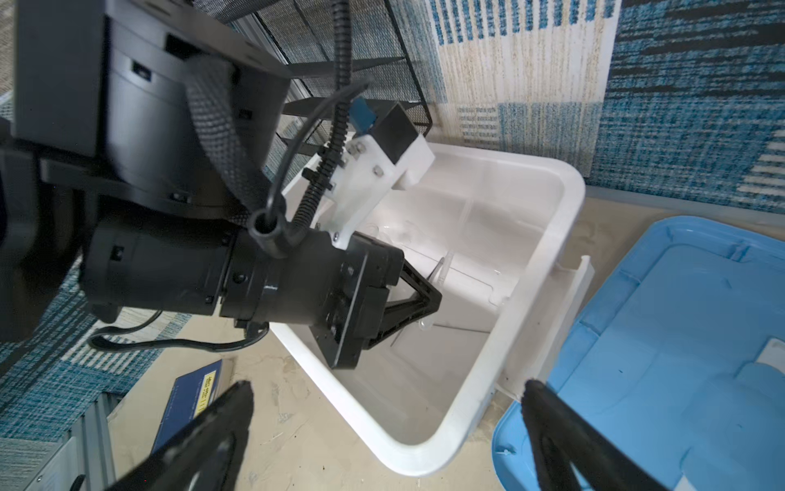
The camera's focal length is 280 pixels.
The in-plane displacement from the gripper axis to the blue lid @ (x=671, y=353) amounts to 0.27 m right and 0.12 m down.
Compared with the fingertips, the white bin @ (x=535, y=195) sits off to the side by 0.13 m right.
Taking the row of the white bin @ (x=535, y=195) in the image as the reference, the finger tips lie below it.
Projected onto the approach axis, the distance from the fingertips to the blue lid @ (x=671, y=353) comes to 0.12 m.
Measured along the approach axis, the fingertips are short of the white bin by 0.17 m.
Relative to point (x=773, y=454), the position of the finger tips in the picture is higher.
